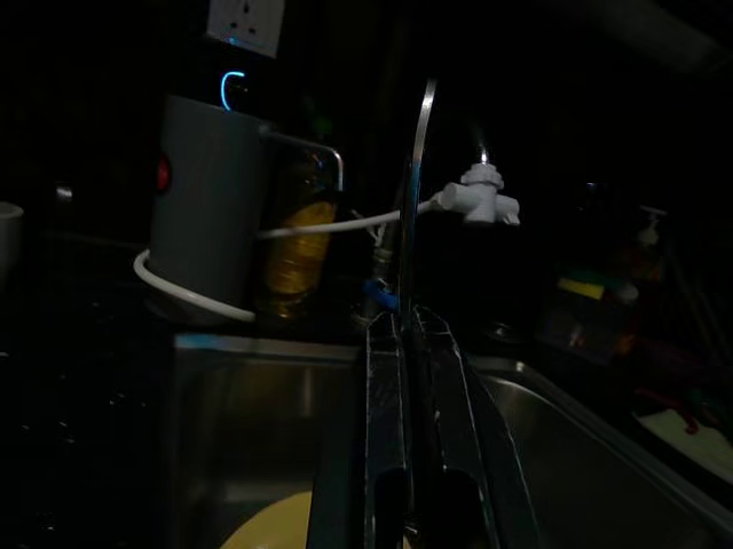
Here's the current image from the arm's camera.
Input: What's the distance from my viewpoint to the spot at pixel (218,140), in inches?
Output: That's 17.6in.
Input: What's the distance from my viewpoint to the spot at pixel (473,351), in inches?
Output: That's 26.7in.
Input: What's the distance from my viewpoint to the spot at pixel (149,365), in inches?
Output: That's 15.9in.
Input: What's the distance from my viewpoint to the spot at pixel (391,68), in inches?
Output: That's 23.1in.
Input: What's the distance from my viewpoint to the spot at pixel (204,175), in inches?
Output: That's 17.9in.
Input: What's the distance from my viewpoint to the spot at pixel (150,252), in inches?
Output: That's 19.3in.
